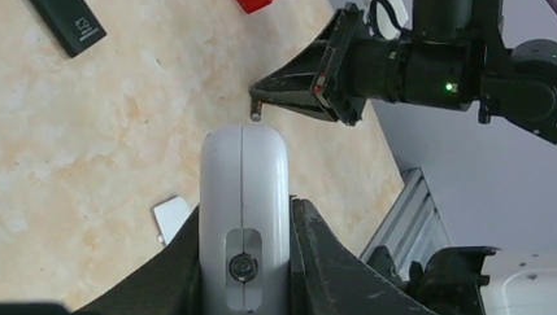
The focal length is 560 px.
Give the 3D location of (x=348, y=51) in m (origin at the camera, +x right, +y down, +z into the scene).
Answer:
(0.063, -0.098, 0.514)

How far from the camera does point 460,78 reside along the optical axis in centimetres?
46.2

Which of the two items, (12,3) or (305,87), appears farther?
(305,87)

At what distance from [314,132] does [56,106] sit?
0.34m

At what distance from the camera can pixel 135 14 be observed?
1.534ft

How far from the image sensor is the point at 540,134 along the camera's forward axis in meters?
0.45

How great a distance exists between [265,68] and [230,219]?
52.2 centimetres

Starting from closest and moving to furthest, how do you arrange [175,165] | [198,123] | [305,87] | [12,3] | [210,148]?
1. [210,148]
2. [12,3]
3. [175,165]
4. [198,123]
5. [305,87]

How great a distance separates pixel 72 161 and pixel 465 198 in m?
0.66

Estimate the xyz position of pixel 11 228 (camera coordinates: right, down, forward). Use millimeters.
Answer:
(-165, 44, 339)

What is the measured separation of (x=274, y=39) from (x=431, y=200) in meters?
0.41

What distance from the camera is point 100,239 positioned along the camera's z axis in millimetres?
391

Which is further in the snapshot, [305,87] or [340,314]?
[305,87]

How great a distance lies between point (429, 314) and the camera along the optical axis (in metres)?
0.09

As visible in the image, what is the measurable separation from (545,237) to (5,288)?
0.76 metres

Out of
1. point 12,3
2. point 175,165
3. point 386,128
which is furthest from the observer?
point 386,128

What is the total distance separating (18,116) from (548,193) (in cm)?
72.2

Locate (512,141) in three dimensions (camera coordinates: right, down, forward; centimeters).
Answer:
(33.1, -2.3, 80.9)

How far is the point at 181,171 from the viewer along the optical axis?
1.546 feet

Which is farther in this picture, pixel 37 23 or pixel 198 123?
pixel 198 123

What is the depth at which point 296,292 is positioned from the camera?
0.356 feet

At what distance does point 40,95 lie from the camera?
0.38 m

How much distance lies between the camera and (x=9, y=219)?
1.114 feet
